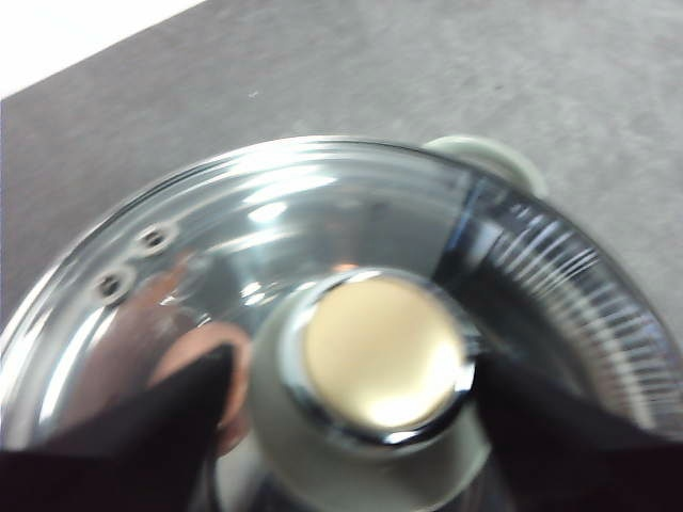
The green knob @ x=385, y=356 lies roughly 1.9 cm from the fingertips.
